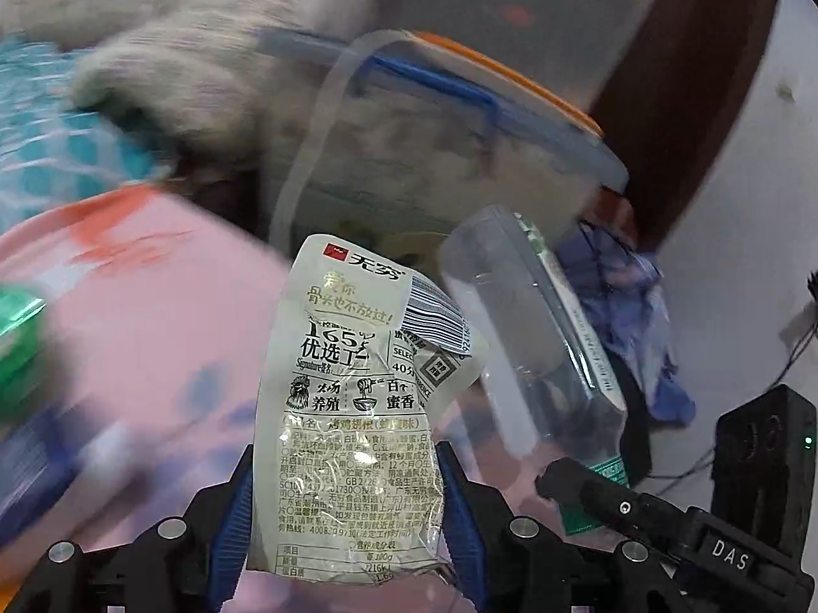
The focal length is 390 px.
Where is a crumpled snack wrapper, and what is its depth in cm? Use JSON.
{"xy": [354, 392], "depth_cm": 11.6}
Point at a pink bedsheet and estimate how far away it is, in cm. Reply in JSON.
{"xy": [156, 341], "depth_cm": 25.2}
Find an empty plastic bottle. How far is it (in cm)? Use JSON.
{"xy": [526, 341], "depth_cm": 18.6}
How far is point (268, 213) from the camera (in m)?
0.552
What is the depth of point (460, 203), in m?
0.420
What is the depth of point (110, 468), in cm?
18.0
